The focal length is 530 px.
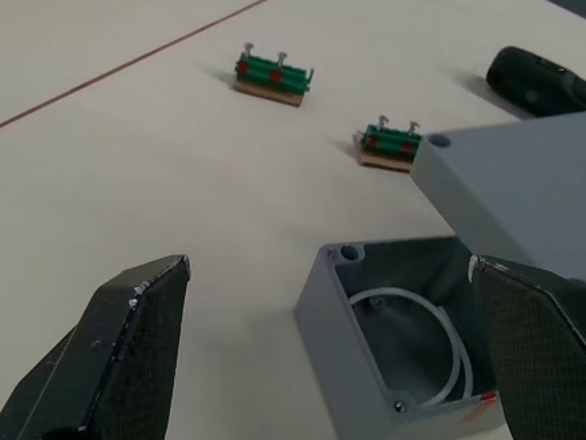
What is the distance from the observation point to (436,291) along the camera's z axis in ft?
0.736

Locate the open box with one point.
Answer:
[386,364]

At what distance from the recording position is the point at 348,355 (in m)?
0.184

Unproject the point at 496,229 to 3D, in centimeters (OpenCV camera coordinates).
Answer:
(5.4, 0.3, 14.0)

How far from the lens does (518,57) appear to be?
0.403 metres

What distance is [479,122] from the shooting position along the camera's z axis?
0.386 m

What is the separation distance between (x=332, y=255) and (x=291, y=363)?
47 mm

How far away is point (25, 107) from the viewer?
0.266 metres

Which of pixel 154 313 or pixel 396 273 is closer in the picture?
pixel 154 313

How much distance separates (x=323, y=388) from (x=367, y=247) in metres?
0.057

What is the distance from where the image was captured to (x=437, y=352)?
0.212 meters

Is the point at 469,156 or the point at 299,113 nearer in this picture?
the point at 469,156

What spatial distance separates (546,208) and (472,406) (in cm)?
6.7

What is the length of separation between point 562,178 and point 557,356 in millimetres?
101

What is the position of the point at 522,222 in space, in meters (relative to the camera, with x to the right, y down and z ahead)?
(0.061, 0.001, 0.141)

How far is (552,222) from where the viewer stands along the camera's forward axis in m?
0.142

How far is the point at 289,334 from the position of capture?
21.6 centimetres

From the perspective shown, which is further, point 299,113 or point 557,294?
point 299,113
